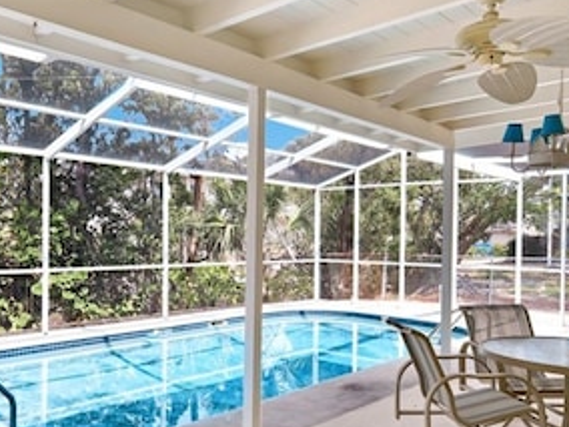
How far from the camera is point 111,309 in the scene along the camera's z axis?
9.15 metres

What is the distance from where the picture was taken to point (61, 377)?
664 centimetres

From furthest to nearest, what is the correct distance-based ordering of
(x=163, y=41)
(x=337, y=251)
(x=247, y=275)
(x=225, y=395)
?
(x=337, y=251) → (x=225, y=395) → (x=247, y=275) → (x=163, y=41)

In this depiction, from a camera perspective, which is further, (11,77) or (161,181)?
(161,181)

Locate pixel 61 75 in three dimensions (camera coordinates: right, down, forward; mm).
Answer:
(-2120, -1294, 5308)

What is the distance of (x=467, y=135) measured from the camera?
6777 mm

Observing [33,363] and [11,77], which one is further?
[33,363]

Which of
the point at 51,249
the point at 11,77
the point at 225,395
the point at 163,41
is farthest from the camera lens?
the point at 51,249

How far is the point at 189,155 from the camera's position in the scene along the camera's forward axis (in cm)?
866

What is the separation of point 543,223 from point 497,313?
6.66 meters

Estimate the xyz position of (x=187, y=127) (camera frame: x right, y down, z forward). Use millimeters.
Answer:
(-1297, -1104, 7484)

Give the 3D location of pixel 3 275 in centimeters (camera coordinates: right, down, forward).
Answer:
(-396, 87, 766)

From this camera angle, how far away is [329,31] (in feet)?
12.1

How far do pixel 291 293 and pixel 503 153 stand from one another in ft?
15.6

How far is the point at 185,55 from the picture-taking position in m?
3.41

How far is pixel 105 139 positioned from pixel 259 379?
4852 millimetres

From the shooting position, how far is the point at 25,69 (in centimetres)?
502

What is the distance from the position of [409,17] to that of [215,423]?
3.27 meters

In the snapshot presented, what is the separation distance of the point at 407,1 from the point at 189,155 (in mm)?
5715

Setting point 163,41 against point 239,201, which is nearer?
point 163,41

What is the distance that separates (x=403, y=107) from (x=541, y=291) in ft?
21.6

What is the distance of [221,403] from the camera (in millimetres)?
6371

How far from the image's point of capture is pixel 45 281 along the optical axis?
7.88 metres
